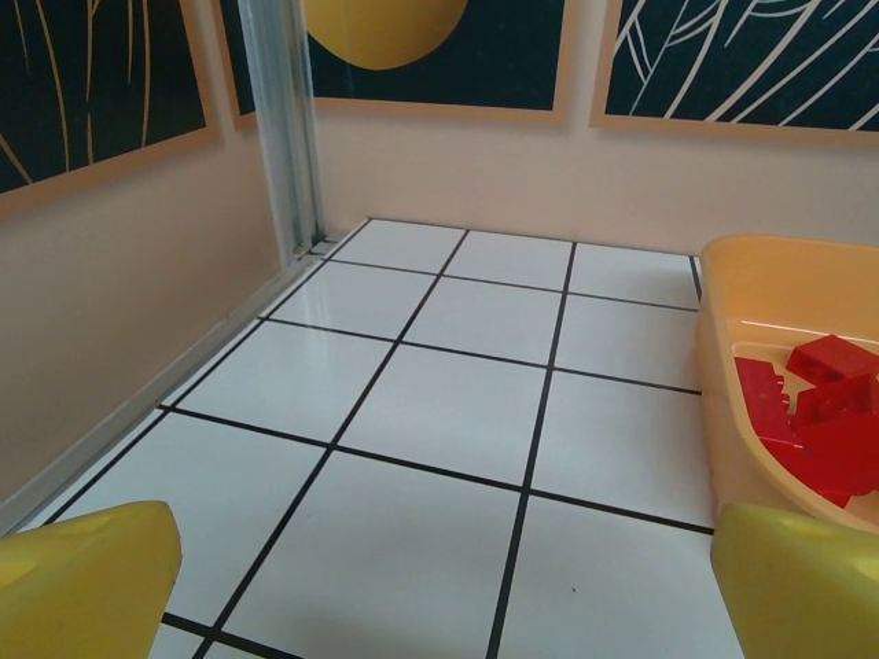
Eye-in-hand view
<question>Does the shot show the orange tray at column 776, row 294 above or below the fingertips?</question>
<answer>Above</answer>
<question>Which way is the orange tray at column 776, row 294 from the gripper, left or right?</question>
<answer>Right</answer>
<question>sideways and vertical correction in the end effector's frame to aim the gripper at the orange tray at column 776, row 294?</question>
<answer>21.8 cm right, 6.1 cm down</answer>
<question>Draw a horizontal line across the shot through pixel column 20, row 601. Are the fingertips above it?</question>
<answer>Yes</answer>
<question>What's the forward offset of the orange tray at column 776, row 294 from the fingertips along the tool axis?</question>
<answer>25.7 cm</answer>
